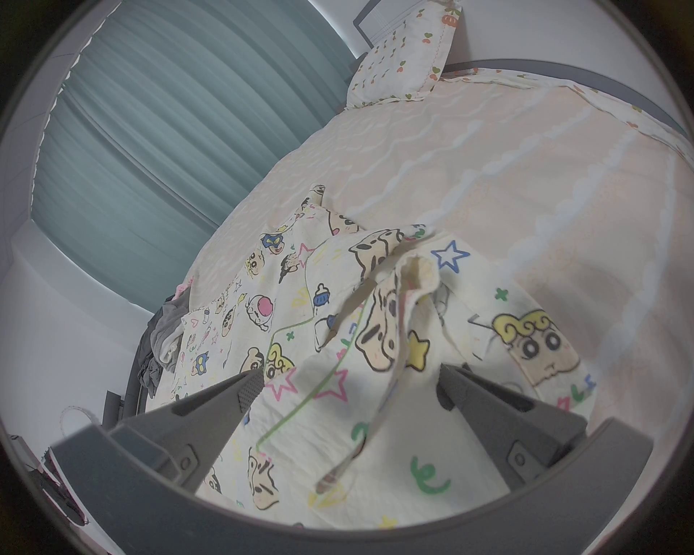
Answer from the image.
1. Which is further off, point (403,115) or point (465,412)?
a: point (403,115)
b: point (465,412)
a
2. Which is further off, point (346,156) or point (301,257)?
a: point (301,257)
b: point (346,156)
b
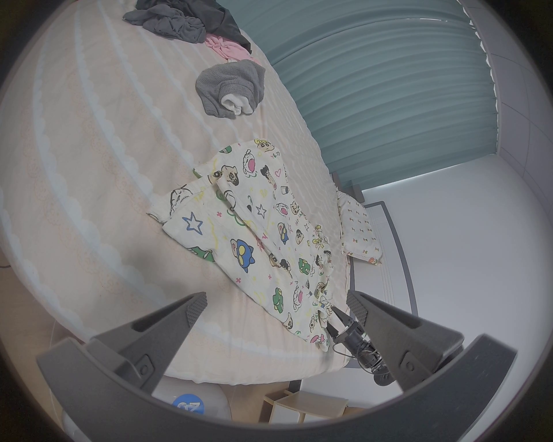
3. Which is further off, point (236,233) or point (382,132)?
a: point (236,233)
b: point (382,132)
b
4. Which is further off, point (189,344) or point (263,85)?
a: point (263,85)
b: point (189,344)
a
